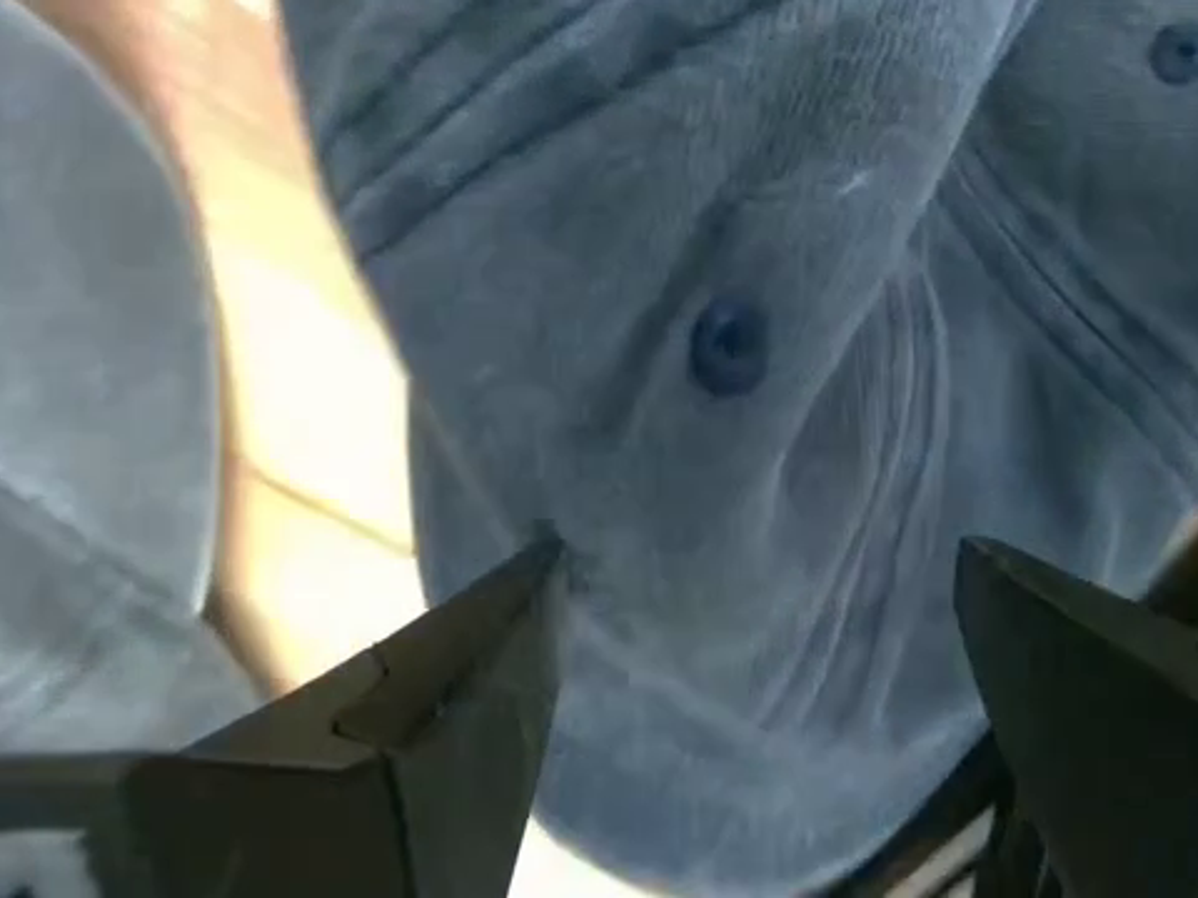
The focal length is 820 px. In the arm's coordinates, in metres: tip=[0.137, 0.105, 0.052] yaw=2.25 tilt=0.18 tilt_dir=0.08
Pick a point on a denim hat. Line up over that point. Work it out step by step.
Denim hat: at (867, 278)
Spot straight below the gripper: (786, 445)
Error right in the picture ≈ 0.012 m
Error up in the picture ≈ 0.028 m
Picture right, in the arm's axes = (cos(yaw), sin(yaw)) = (cos(2.25), sin(2.25)) = (-0.628, 0.778)
Picture up, in the arm's axes = (-sin(yaw), cos(yaw)) = (-0.778, -0.628)
Move = error right × picture right + error up × picture up = 0.012 × (-0.628, 0.778) + 0.028 × (-0.778, -0.628) = (-0.029, -0.008) m
New position = tip + move = (0.137, 0.105) + (-0.029, -0.008) = (0.108, 0.097) m
Distance to move = √((-0.029)² + (-0.008)²) = 0.030 m
Already lined up (within 0.02 m)? 0.030 ≥ 0.02, so no
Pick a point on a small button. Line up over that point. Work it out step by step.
Small button: at (735, 328)
Spot straight below the gripper: (786, 445)
Error right in the picture ≈ -0.009 m
Error up in the picture ≈ 0.020 m
Picture right, in the arm's axes = (cos(yaw), sin(yaw)) = (cos(2.25), sin(2.25)) = (-0.628, 0.778)
Picture up, in the arm's axes = (-sin(yaw), cos(yaw)) = (-0.778, -0.628)
Move = error right × picture right + error up × picture up = -0.009 × (-0.628, 0.778) + 0.020 × (-0.778, -0.628) = (-0.010, -0.020) m
New position = tip + move = (0.137, 0.105) + (-0.010, -0.020) = (0.127, 0.085) m
Distance to move = √((-0.010)² + (-0.020)²) = 0.022 m
Already lined up (within 0.02 m)? 0.022 ≥ 0.02, so no
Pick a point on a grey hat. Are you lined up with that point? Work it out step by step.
Grey hat: at (68, 657)
Spot straight below the gripper: (786, 445)
Error right in the picture ≈ -0.145 m
Error up in the picture ≈ -0.051 m
Picture right, in the arm's axes = (cos(yaw), sin(yaw)) = (cos(2.25), sin(2.25)) = (-0.628, 0.778)
Picture up, in the arm's axes = (-sin(yaw), cos(yaw)) = (-0.778, -0.628)
Move = error right × picture right + error up × picture up = -0.145 × (-0.628, 0.778) + (-0.051) × (-0.778, -0.628) = (0.131, -0.081) m
New position = tip + move = (0.137, 0.105) + (0.131, -0.081) = (0.268, 0.024) m
Distance to move = √(0.131² + (-0.081)²) = 0.154 m
Lined up (within 0.02 m)? 0.154 ≥ 0.02, so no
